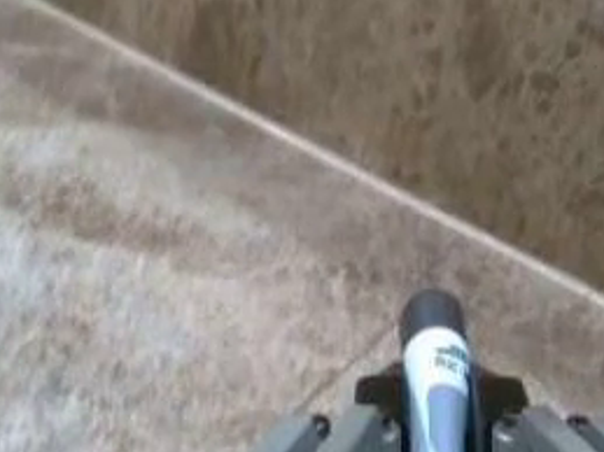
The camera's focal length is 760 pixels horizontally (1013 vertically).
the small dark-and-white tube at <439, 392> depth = 19.1 cm
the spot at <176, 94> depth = 34.8 cm
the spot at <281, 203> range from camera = 29.4 cm
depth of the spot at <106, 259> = 26.8 cm
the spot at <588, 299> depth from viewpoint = 25.5 cm
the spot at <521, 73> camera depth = 25.3 cm
